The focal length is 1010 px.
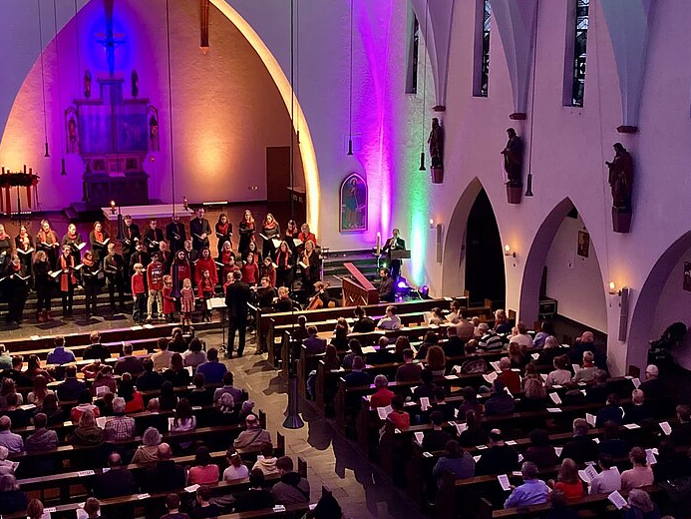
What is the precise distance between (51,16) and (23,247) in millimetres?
5081

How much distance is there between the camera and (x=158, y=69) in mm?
26385

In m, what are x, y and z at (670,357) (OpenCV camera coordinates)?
(5.36, 1.62, 16.93)

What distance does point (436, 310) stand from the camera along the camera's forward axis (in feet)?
59.0

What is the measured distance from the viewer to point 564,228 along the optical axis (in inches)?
779

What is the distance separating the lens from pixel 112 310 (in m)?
19.7

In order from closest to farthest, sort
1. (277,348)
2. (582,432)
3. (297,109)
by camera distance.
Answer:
(582,432) → (277,348) → (297,109)

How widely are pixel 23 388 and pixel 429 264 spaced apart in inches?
390

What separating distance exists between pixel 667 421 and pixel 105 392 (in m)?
6.86

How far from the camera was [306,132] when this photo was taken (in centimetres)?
2283

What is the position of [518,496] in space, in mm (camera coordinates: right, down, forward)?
(1721, 2356, 10100)

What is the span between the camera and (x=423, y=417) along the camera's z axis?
12.6 m

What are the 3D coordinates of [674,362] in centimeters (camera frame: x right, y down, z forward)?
(543, 171, 1695)

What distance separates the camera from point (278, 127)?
1093 inches

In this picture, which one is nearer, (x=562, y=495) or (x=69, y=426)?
(x=562, y=495)

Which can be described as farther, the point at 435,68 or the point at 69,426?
the point at 435,68

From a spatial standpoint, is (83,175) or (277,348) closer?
(277,348)

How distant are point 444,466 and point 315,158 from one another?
42.5 ft

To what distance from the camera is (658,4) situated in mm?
14046

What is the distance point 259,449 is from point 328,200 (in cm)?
1232

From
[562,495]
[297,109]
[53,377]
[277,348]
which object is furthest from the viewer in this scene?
[297,109]

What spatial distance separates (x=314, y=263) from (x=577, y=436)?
953cm

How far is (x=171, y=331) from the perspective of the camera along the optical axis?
16175 mm
